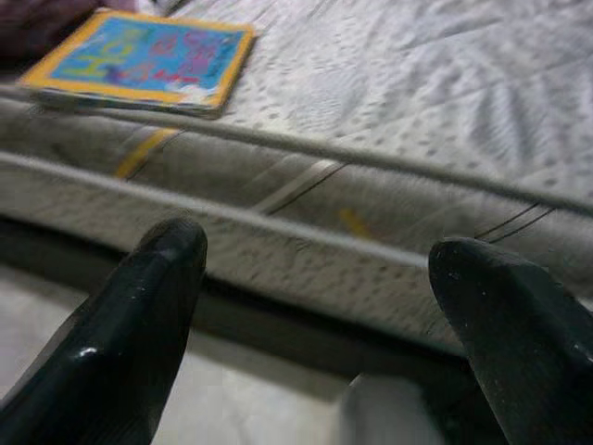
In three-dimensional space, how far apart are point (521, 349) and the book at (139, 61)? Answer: As the crow flies, point (521, 349) to the book at (139, 61) is 415 mm.
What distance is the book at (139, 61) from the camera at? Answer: Along the camera's viewing axis, the book at (139, 61) is 379 mm out.
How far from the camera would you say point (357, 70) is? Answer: The scene depth at point (357, 70) is 375 mm.
